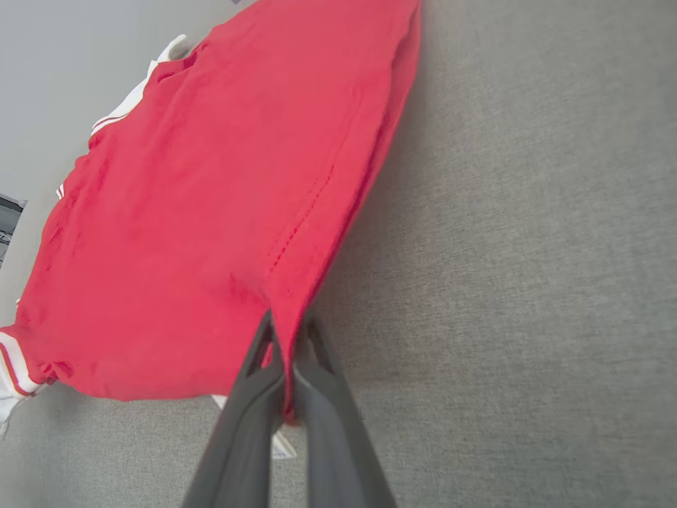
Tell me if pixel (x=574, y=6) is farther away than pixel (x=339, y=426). yes
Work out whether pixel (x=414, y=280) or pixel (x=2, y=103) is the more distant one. pixel (x=2, y=103)
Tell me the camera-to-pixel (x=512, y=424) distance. 5.1 inches
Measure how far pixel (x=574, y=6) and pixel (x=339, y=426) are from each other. 7.2 inches
